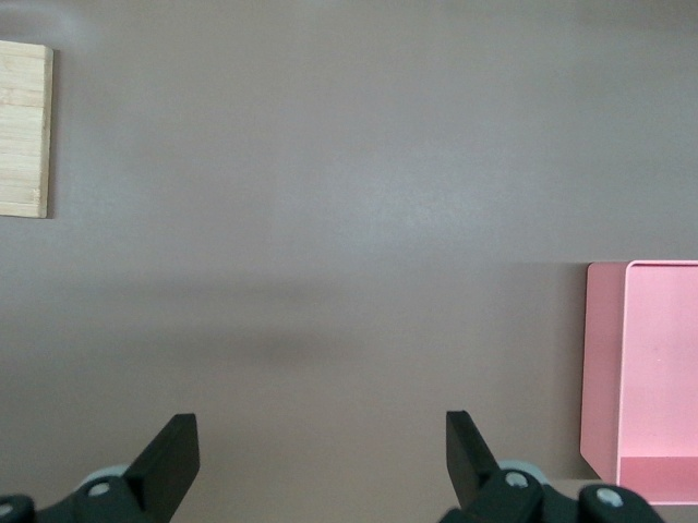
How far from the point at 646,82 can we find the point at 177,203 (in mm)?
703

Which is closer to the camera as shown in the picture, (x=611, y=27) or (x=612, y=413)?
(x=612, y=413)

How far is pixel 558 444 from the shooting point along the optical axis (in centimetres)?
63.8

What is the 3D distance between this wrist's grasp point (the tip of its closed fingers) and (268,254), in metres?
0.468

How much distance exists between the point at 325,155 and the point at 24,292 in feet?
1.575

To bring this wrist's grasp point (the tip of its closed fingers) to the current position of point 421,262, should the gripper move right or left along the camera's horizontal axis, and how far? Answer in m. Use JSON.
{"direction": "right", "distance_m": 0.113}

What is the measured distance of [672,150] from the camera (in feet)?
2.020

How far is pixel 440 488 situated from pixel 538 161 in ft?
1.679

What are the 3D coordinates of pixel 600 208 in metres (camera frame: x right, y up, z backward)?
(0.367, 0.081, -0.619)

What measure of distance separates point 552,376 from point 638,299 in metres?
0.174

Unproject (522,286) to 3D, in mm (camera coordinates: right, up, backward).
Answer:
(254, -34, -623)

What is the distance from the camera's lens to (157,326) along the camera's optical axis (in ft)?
2.016

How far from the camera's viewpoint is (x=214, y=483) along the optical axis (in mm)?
629

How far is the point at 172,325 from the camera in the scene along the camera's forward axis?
0.615 meters

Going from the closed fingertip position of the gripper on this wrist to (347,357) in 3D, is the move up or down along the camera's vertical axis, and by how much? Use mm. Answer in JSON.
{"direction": "down", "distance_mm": 80}

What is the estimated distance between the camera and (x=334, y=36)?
597 mm

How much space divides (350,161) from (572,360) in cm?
44.4

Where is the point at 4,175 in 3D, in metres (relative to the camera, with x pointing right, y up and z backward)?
(-0.483, 0.122, -0.582)

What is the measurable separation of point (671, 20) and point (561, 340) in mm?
489

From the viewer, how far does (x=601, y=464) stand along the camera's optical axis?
1.889 ft

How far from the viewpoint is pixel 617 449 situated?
54.0 centimetres

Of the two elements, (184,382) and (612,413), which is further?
(184,382)

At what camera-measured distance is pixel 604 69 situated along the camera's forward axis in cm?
60.7

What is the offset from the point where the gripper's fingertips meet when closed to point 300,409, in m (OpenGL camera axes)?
(-0.065, -0.157, -0.462)
